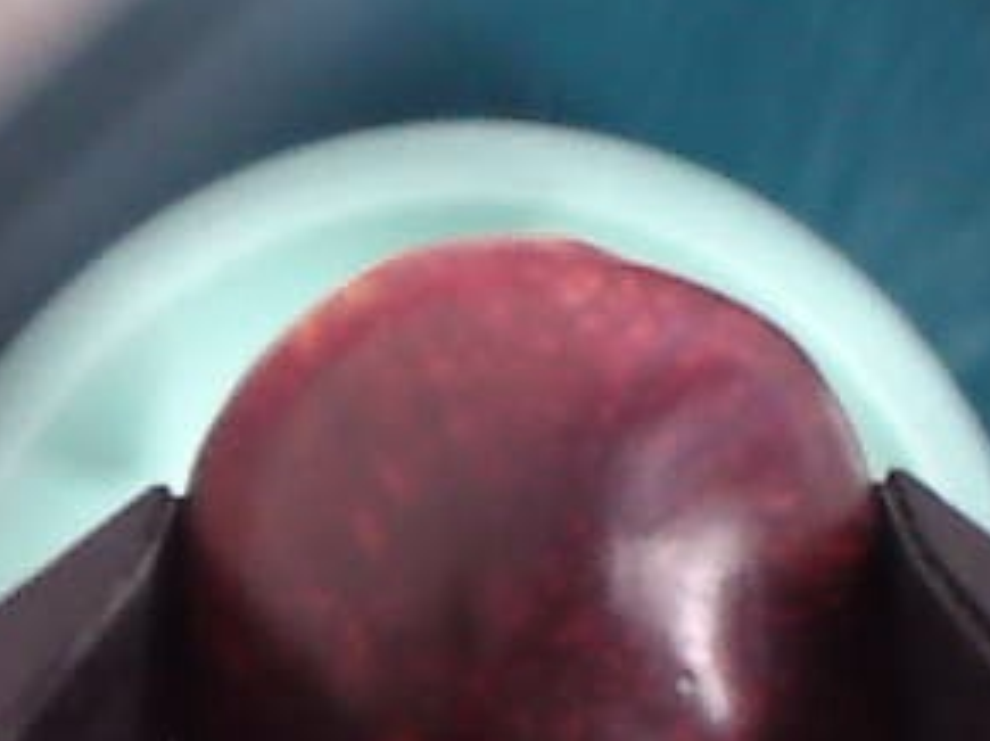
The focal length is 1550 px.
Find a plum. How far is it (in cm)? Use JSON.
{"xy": [530, 698], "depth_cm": 9.2}
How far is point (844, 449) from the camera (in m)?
0.110
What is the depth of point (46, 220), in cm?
23.3
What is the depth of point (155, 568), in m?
0.107
